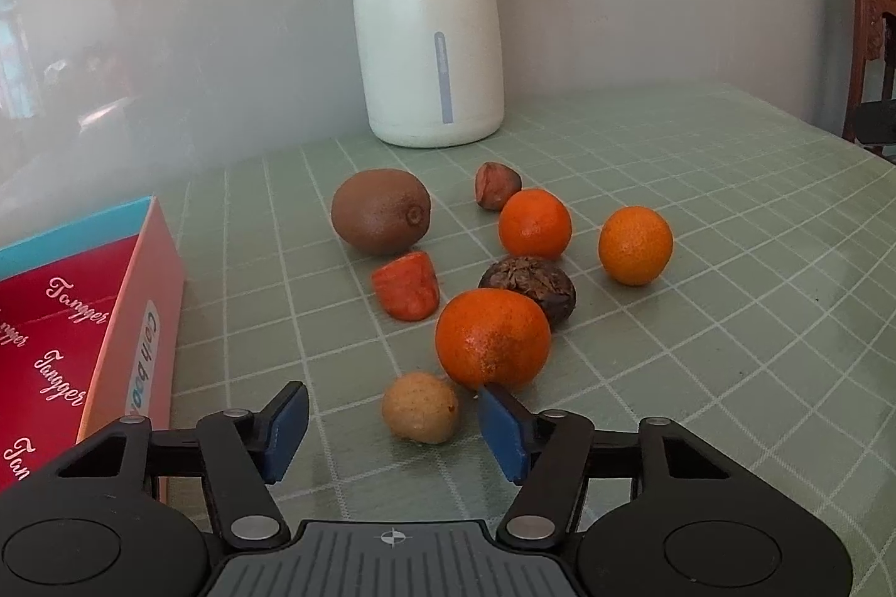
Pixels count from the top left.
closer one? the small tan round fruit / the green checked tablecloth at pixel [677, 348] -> The small tan round fruit is closest.
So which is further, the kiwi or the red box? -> The kiwi, I'd say.
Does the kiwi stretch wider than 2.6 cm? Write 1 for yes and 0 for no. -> 1
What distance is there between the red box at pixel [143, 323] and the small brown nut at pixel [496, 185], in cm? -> 20.5 cm
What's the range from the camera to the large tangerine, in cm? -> I'd say 15.1 cm.
